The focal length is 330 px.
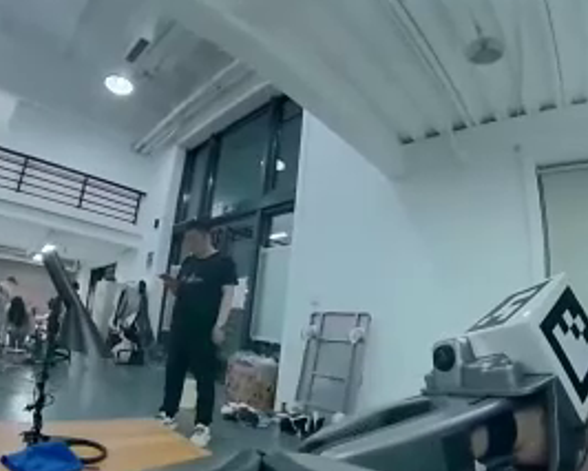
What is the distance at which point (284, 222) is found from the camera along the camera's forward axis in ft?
13.985

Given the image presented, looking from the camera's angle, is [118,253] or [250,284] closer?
[250,284]

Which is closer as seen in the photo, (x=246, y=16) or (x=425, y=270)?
(x=246, y=16)

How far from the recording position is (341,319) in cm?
299.2

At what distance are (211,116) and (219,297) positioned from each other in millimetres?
3621

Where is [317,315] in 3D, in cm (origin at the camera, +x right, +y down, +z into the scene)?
(23.3, 76.6, 317.0)

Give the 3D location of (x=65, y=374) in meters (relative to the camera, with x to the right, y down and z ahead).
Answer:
(-2.732, 1.602, 3.203)

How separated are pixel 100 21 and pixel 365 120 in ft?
12.119

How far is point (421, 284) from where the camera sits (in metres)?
2.655

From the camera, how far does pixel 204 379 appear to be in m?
2.188

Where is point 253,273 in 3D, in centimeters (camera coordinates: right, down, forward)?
(-51.9, 47.5, 421.4)

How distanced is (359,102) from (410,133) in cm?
66.5

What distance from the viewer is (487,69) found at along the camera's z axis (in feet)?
6.804

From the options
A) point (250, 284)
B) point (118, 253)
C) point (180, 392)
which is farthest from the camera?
point (118, 253)

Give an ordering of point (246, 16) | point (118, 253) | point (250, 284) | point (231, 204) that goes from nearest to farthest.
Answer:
point (246, 16) → point (250, 284) → point (231, 204) → point (118, 253)

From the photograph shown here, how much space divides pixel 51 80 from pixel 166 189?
103.57 inches

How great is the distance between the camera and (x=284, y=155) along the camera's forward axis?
14.967ft

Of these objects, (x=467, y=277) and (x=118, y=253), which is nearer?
(x=467, y=277)

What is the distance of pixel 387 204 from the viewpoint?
10.057 feet

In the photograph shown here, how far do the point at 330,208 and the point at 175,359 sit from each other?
2.102 m

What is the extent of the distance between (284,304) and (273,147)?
222.5 cm

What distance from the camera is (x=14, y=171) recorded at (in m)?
4.451

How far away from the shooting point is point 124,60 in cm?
433.4
